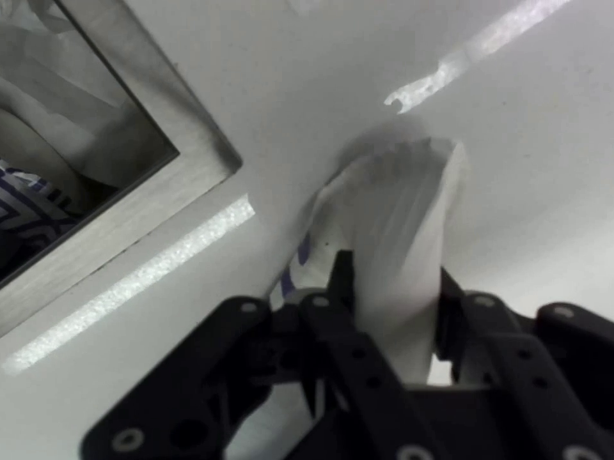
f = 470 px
Prompt: From the camera, how far is pixel (481, 190), in centimeters?
Response: 17.7 cm

Prompt: Is pixel (549, 289) nearer to the point the photo was taken from than pixel (111, 61)? (Y/N)
Response: N

Prompt: What depth does the camera see the white paper at (398, 223) at, in centimeters?
Response: 15.2 cm

